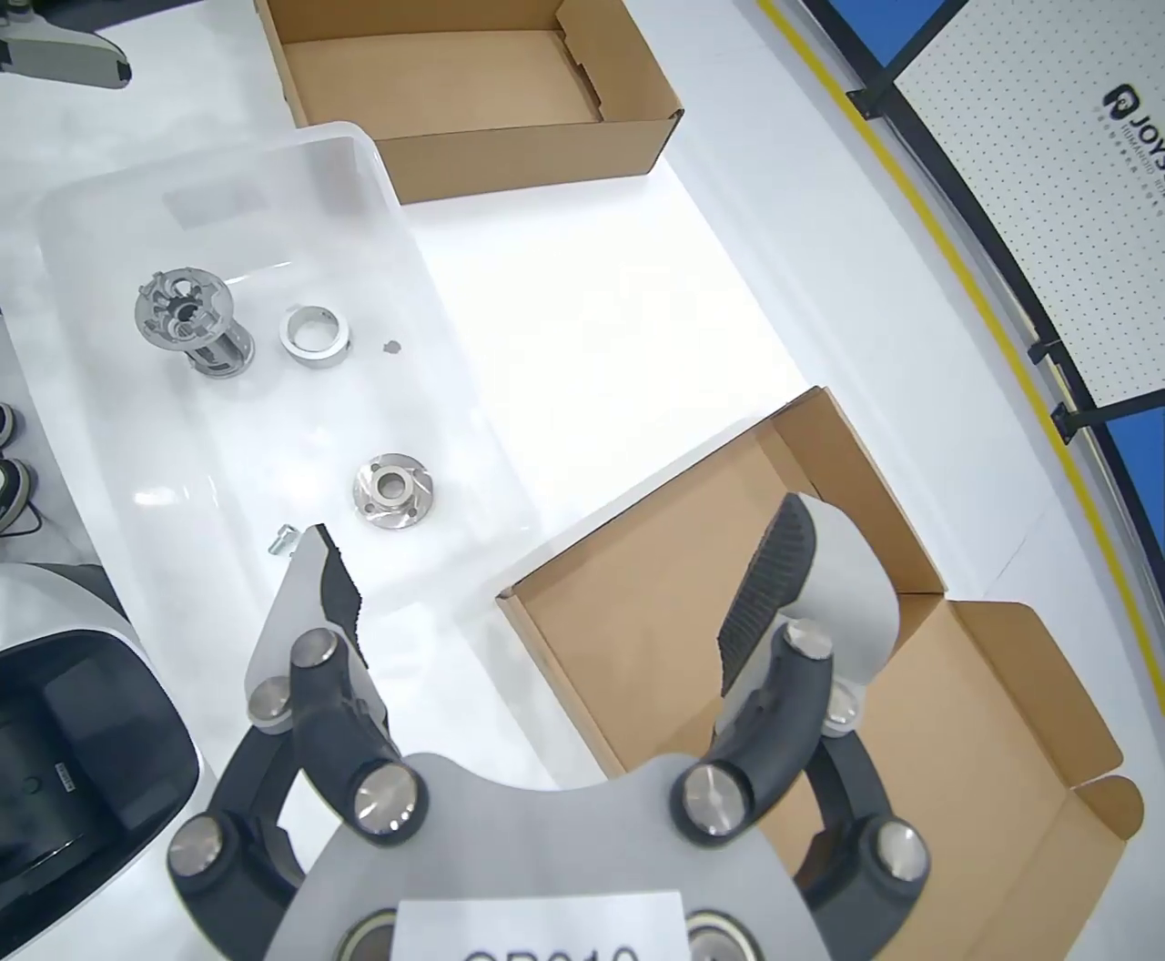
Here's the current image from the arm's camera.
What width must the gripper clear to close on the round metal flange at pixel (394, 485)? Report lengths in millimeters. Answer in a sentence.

The real-world width of the round metal flange at pixel (394, 485) is close to 54 millimeters.

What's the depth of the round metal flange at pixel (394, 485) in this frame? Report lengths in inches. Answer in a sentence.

The distance from the camera to the round metal flange at pixel (394, 485) is 12.7 inches.

